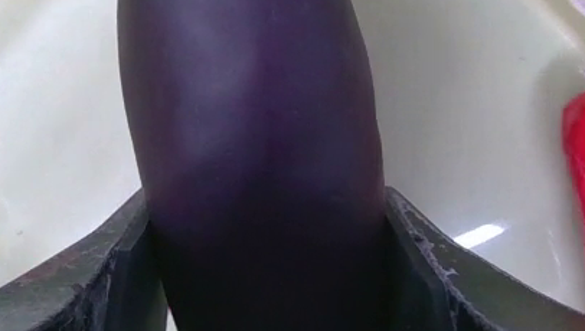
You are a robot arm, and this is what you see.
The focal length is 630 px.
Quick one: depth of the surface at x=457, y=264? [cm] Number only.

9.7

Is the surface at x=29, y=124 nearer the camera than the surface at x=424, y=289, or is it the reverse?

surface at x=424, y=289

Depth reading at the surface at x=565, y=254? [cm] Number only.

18.4

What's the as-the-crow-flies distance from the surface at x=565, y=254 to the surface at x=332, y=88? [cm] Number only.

11.8

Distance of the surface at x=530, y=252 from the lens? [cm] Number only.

18.5

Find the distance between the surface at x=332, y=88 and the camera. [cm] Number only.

10.0

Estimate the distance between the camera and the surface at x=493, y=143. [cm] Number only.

17.8

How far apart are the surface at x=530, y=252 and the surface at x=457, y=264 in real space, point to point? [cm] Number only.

9.9

